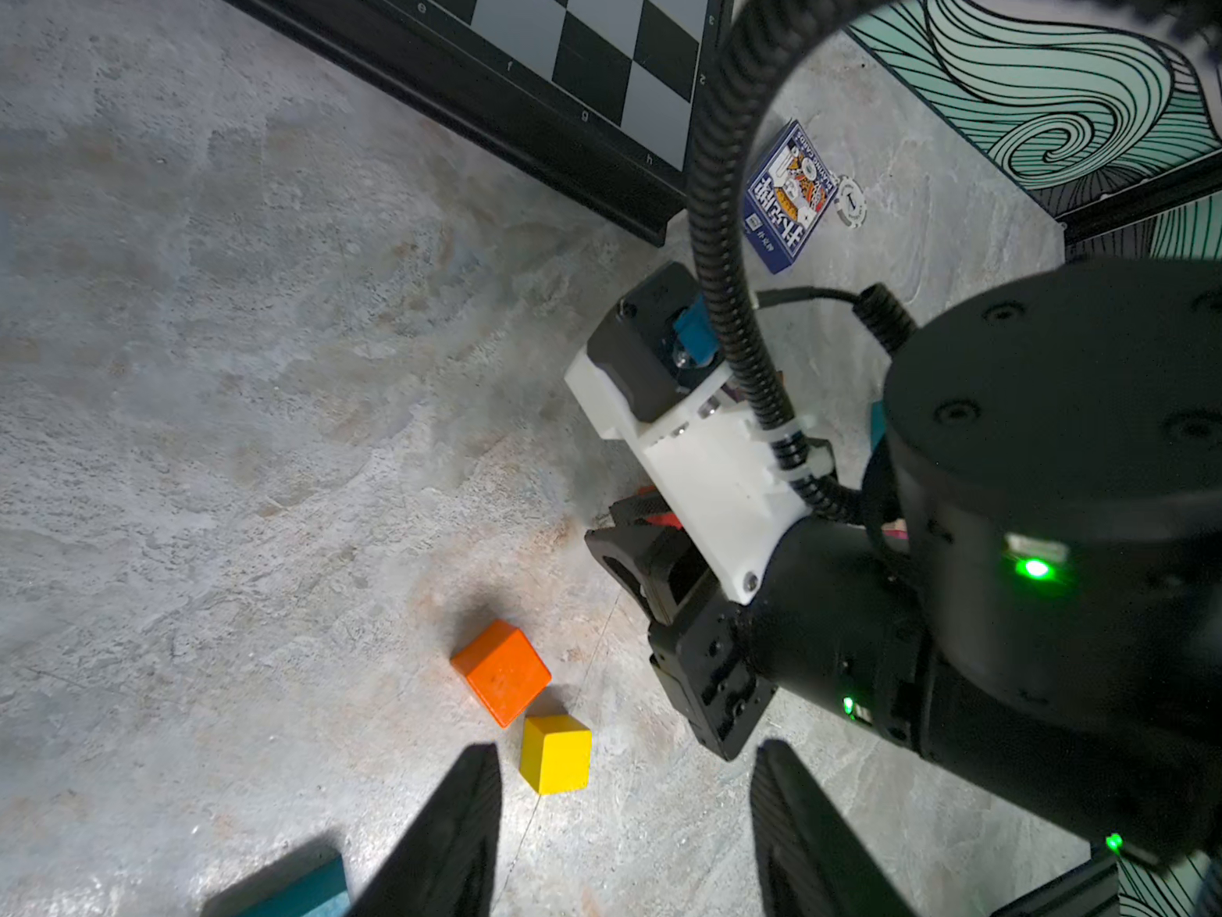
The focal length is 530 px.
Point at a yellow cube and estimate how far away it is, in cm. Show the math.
Position in the image: (557, 739)
Edge pixels: (521, 755), (589, 755)
Size in the image = 589 - 521 = 68 px
True size ≈ 3.2 cm
Distance from the camera = focal length * true size / size in the image = 530 * 3.2 / 68 = 24.9 cm
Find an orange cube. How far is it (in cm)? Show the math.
Position in the image: (500, 664)
Edge pixels: (478, 636), (529, 702)
Size in the image = sqrt((529 - 478)^2 + (702 - 636)^2) = 83 px
True size ≈ 3.5 cm
Distance from the camera = focal length * true size / size in the image = 530 * 3.5 / 83 = 22.3 cm
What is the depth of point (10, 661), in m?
0.172
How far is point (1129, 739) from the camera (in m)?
0.116
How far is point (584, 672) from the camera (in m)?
0.278
